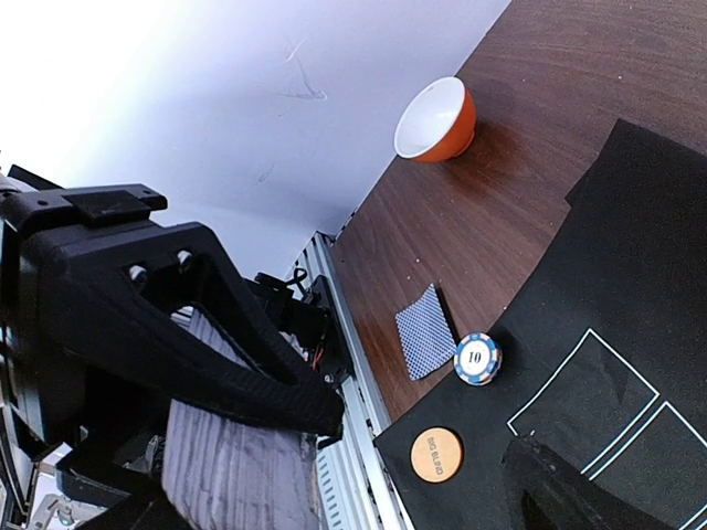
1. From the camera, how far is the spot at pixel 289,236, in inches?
27.2
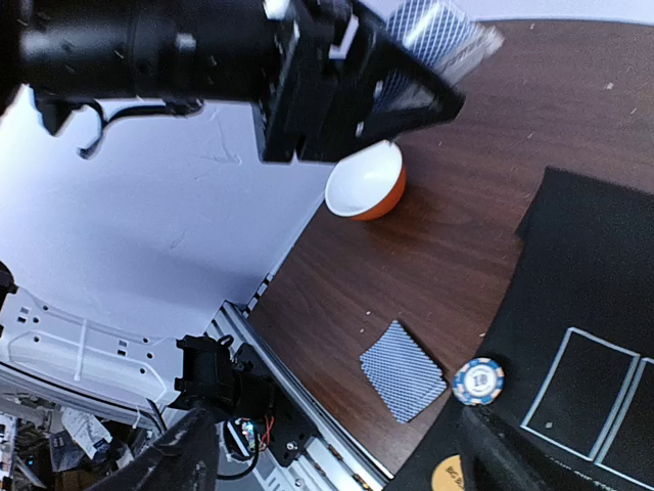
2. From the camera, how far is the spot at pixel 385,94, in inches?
6.0
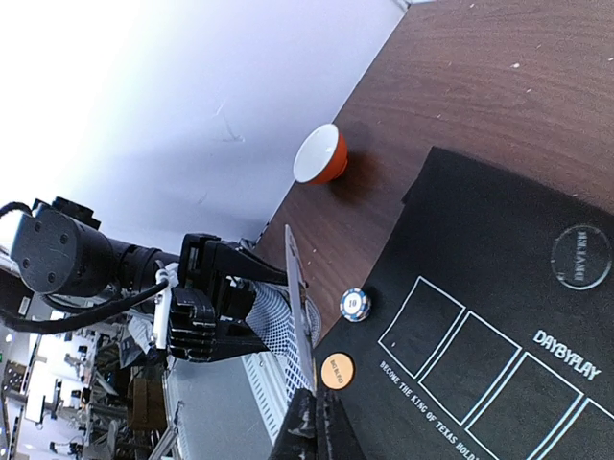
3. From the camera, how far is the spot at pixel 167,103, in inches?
23.4
